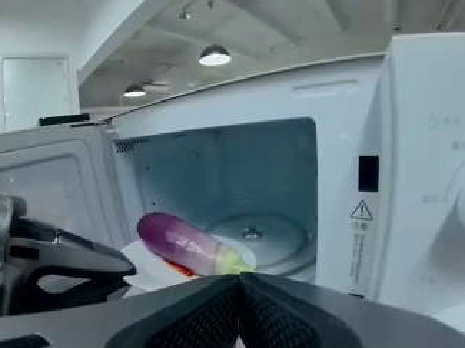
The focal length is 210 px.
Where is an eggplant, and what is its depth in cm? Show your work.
Pixel: (188, 239)
Edges: (183, 267), (203, 230)
Span in the image = sqrt((203 - 183)^2 + (267 - 230)^2) = 42 px
Actual span ≈ 4.2 cm
Distance = focal length * actual span / span in the image = 210 * 4.2 / 42 = 21.0 cm
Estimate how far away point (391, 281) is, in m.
0.09
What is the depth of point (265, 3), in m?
3.40
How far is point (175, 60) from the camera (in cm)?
486.4
